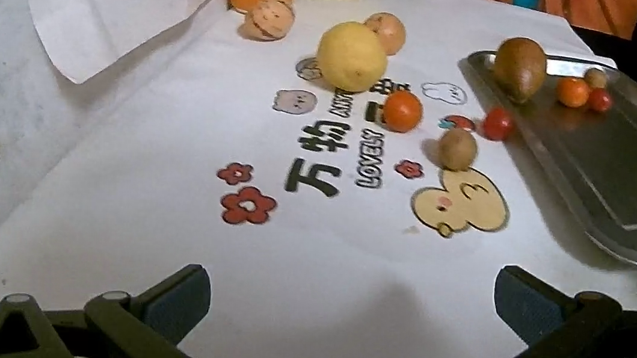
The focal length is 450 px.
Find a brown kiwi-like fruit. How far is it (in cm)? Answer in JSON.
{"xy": [457, 150], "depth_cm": 28.0}
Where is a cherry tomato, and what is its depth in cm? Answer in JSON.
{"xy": [499, 124], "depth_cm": 32.0}
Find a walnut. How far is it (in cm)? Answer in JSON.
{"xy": [268, 18], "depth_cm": 41.6}
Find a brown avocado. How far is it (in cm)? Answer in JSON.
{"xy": [519, 68], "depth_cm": 36.3}
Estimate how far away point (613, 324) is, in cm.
8.1
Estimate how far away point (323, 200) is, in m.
0.25
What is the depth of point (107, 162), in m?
0.25
